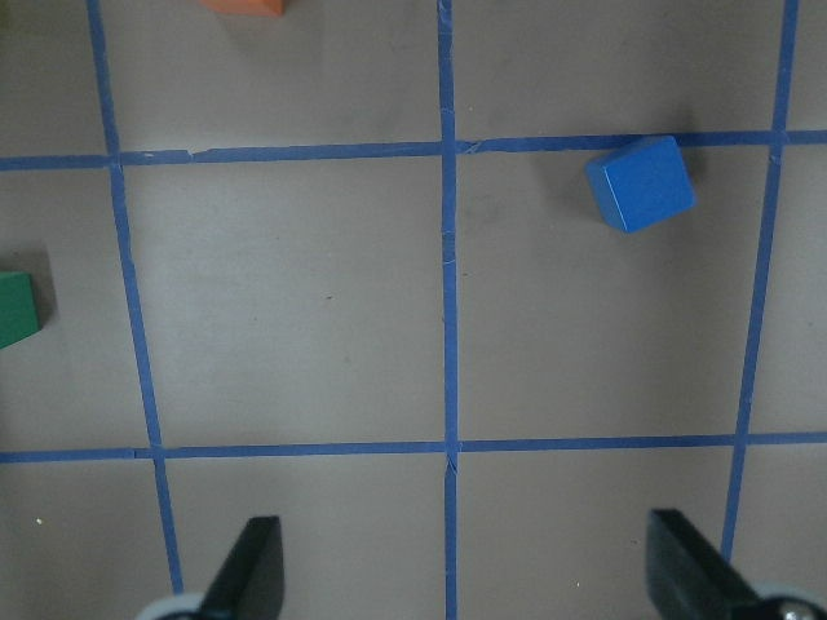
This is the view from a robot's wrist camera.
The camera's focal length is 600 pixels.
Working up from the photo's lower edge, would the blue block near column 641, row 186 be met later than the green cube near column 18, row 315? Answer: yes
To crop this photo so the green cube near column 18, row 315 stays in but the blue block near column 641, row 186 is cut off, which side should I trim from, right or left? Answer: right
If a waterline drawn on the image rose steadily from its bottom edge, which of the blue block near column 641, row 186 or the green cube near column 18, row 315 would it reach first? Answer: the green cube
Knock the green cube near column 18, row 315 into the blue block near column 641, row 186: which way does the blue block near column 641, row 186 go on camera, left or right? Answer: right
